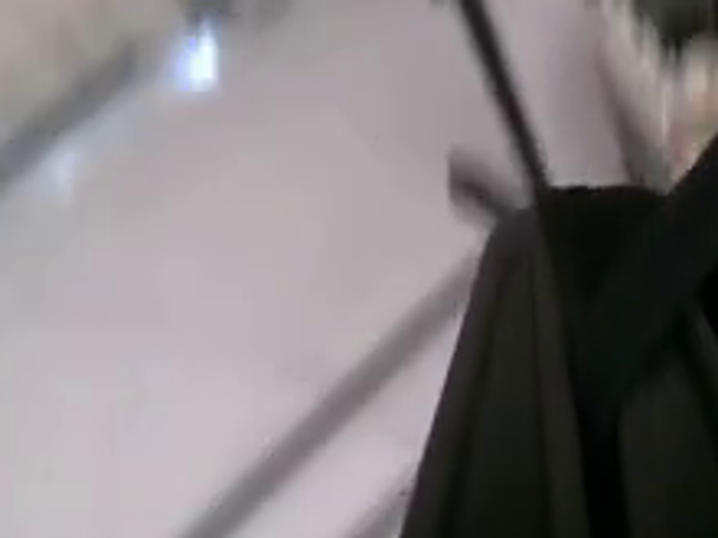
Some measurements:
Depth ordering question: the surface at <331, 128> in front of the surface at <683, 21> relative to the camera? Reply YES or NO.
NO
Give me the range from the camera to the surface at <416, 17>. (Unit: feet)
About 4.9 feet
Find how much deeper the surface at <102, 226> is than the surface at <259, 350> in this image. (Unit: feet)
About 0.7 feet
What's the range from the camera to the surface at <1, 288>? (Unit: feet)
About 4.8 feet
